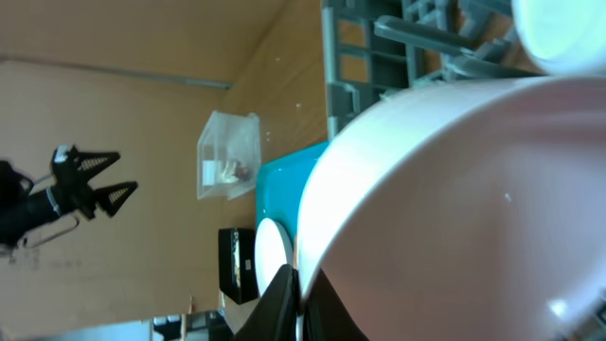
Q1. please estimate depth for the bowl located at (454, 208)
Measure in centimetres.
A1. It's 15.0cm away.

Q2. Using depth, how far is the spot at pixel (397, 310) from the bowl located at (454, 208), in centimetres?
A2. Close to 5.7cm.

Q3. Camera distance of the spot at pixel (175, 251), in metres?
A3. It's 1.063m away.

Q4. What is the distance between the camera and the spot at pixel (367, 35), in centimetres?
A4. 27.2cm.

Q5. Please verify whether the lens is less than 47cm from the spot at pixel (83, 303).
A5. no

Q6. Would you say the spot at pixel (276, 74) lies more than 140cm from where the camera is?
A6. no

